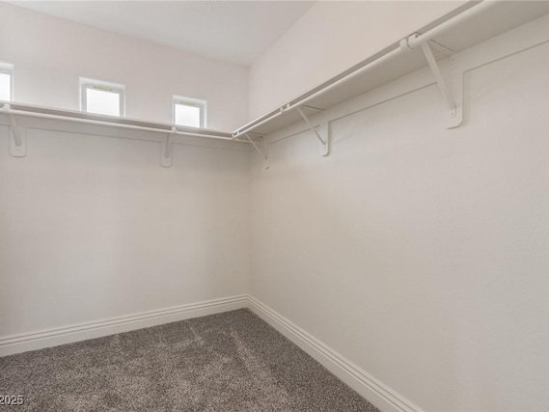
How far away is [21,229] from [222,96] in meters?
2.05

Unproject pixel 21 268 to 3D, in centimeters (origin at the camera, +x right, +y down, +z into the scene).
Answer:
(-193, 48, 213)

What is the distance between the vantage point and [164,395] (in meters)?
1.68

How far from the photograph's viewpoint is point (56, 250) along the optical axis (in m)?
2.24

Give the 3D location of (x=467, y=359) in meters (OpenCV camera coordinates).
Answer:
(0.85, 0.68, 1.21)

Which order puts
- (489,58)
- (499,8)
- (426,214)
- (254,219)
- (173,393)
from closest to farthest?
(499,8)
(489,58)
(426,214)
(173,393)
(254,219)

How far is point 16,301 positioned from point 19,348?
0.36 meters

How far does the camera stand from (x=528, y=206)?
3.37ft

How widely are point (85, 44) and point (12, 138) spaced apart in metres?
0.94

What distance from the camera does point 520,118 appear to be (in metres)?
1.04

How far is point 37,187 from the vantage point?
2169 mm

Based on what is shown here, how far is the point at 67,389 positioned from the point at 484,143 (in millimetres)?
2634

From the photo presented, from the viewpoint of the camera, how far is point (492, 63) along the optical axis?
3.67ft

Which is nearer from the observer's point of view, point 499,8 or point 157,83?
point 499,8

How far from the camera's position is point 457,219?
1.24 metres

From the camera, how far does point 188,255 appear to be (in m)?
2.76

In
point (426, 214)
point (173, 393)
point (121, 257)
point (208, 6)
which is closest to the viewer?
point (426, 214)

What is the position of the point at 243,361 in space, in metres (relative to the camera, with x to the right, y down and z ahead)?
(-0.22, 1.13, 2.01)

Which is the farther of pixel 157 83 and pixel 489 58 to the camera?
pixel 157 83

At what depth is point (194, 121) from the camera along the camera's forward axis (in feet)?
9.24

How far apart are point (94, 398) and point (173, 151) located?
6.37 ft

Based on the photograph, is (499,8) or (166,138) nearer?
(499,8)

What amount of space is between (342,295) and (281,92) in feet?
5.84
